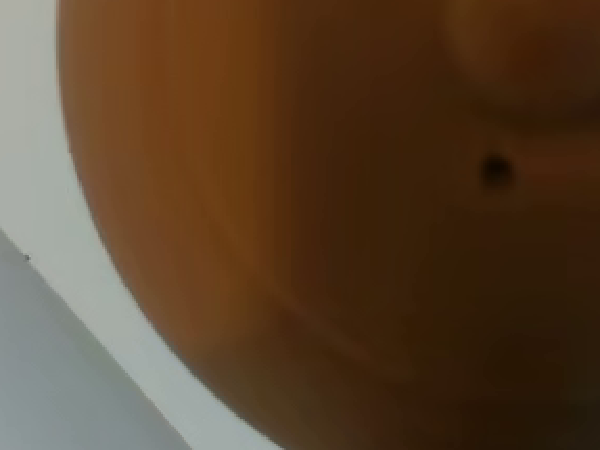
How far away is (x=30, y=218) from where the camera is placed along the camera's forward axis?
323mm

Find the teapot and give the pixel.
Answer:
[540, 130]

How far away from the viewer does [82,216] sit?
31.1 cm

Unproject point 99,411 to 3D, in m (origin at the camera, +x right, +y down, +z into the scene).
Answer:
(-0.054, 0.051, 0.355)

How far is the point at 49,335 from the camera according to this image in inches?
13.75

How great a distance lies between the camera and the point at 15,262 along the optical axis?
1.108ft

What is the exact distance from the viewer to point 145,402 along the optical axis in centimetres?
34.0

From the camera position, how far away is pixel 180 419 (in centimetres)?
33.5

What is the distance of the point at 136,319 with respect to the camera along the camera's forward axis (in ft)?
1.051

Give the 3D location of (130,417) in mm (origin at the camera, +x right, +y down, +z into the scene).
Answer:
(-45, 52, 349)

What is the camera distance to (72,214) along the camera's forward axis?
313 millimetres
